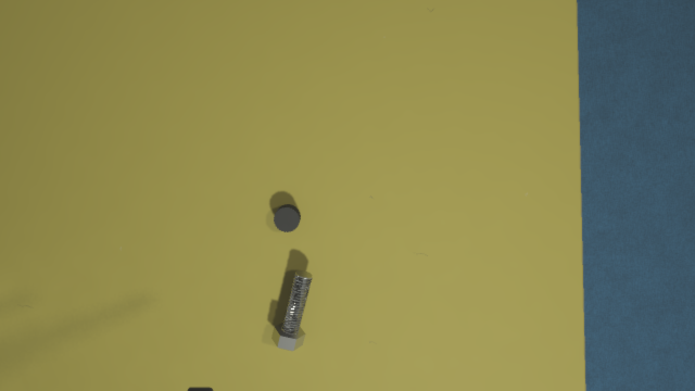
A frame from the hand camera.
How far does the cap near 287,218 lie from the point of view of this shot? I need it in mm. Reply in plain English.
Somewhere near 377 mm.
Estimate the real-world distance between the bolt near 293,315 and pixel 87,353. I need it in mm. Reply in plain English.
They're about 201 mm apart.
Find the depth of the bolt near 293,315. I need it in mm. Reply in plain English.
About 387 mm from the camera.
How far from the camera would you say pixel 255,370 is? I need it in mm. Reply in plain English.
Maybe 420 mm.
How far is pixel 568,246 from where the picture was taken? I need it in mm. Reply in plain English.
I'd say 399 mm.
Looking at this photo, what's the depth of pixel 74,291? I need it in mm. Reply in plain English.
Looks like 400 mm.
